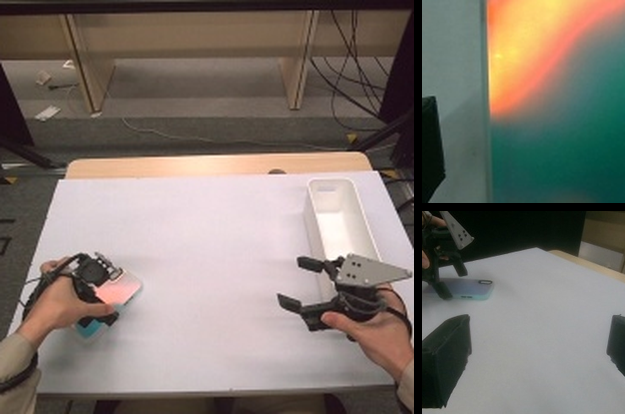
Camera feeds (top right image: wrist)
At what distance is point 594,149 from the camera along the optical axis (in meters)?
0.09

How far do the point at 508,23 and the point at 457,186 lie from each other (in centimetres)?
5.6

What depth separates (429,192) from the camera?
0.282ft

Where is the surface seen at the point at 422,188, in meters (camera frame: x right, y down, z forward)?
(-0.023, 0.020, 0.083)

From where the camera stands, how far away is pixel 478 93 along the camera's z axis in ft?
0.36

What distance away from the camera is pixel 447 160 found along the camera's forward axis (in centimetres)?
11.5

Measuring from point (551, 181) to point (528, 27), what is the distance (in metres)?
0.05

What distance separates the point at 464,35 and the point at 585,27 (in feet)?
0.13

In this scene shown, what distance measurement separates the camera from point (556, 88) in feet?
0.34

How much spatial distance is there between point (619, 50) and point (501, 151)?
48 millimetres

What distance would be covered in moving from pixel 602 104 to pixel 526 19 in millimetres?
35

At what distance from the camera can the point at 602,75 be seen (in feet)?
0.33

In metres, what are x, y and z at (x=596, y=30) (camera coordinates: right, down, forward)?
(0.022, -0.021, 0.098)

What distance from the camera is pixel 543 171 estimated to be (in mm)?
107

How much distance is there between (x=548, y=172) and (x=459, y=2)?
2.37 inches

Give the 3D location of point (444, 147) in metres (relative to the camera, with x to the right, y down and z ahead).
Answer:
(-0.025, 0.015, 0.115)

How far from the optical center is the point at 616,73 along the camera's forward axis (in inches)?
3.86

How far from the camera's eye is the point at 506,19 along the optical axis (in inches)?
4.08
